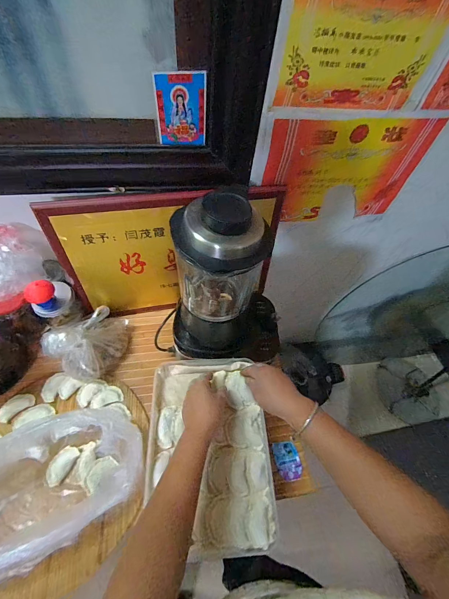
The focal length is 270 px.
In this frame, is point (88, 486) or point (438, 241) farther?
point (438, 241)

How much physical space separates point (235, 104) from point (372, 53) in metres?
0.221

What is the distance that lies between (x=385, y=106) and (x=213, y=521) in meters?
0.772

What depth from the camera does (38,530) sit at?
47.2 centimetres

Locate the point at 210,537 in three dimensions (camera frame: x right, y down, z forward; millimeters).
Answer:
(-24, 370, 466)

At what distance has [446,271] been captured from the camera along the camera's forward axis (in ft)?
4.091

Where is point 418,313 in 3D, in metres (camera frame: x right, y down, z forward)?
(1.024, 0.055, 1.440)

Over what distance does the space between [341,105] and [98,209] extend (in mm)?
495

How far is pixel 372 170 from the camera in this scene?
0.556 m

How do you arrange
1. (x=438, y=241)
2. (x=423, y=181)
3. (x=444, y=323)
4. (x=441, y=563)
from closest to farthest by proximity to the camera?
(x=441, y=563)
(x=423, y=181)
(x=438, y=241)
(x=444, y=323)

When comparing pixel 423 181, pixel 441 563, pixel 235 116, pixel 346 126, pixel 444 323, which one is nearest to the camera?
pixel 441 563

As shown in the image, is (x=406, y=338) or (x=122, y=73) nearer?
(x=122, y=73)

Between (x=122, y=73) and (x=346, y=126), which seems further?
(x=346, y=126)

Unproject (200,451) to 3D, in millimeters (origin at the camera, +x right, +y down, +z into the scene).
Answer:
(-38, 228, 437)

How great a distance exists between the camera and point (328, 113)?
0.443m

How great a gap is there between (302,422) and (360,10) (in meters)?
0.602

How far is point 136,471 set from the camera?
529 mm

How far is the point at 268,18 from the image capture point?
32.0 centimetres

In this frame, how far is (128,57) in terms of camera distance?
34.5 cm

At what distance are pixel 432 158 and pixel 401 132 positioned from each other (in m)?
0.331

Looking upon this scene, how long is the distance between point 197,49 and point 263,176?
24.2 centimetres

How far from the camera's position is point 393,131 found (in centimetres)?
49.2

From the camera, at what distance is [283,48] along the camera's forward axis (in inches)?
14.09
